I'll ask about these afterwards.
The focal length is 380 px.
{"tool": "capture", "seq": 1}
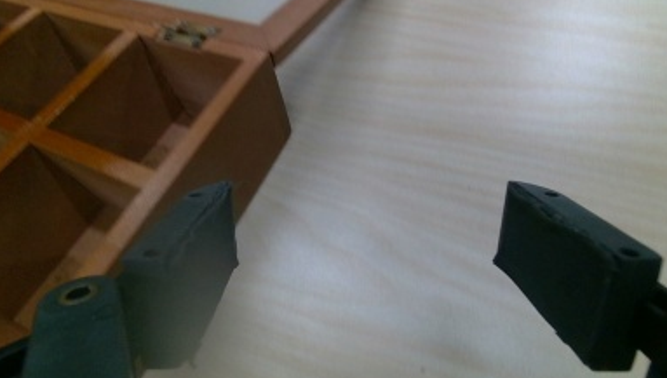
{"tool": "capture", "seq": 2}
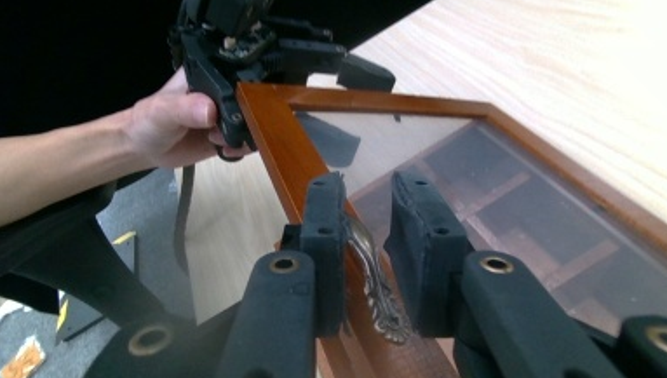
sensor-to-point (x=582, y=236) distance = 0.21 m.
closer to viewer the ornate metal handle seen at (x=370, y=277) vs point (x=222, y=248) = The ornate metal handle seen at (x=370, y=277).
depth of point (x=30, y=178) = 0.34 m.
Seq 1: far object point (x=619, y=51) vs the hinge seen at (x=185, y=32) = Point (x=619, y=51).
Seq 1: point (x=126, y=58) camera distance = 0.16 m.
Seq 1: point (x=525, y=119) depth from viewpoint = 0.18 m.
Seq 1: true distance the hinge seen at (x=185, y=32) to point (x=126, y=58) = 0.03 m.
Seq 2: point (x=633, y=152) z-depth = 0.29 m.
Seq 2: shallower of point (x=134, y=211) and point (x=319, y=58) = Point (x=319, y=58).
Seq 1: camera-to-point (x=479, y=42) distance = 0.21 m.
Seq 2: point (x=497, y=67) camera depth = 0.40 m.
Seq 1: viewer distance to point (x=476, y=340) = 0.14 m.
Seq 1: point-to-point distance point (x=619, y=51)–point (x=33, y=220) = 0.29 m.
